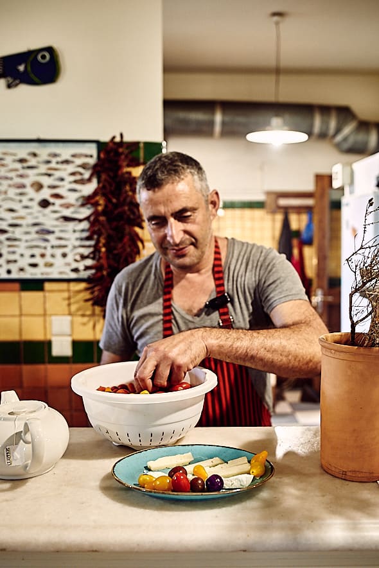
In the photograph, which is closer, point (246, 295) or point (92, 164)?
point (246, 295)

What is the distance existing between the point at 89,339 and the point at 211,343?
1.55 m

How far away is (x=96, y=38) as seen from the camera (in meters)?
2.96

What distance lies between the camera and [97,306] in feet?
10.0

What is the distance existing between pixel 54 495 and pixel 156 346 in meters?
0.47

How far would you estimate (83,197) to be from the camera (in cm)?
306

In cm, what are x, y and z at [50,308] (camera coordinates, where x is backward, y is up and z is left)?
(-307, -13, 74)

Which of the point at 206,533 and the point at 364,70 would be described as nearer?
the point at 206,533

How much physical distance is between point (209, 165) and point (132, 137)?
3435 mm

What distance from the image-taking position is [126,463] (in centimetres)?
125

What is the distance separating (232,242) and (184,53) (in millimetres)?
3890

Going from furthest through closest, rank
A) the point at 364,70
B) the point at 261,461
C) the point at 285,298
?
the point at 364,70 → the point at 285,298 → the point at 261,461

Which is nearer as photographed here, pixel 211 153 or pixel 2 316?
pixel 2 316

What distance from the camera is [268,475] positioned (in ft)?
3.81

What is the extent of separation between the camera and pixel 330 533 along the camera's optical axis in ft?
3.32

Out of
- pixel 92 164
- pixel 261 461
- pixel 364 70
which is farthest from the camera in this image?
pixel 364 70

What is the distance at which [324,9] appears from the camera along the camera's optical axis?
4590mm

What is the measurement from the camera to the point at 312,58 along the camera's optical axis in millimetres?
5777

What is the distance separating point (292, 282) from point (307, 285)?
14.4 ft

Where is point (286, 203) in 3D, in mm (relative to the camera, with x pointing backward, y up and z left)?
(-6539, 917, -1102)

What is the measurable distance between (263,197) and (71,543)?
230 inches

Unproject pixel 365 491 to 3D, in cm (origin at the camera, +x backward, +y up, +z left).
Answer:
(-118, -42, -36)

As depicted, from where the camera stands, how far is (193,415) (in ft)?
4.60
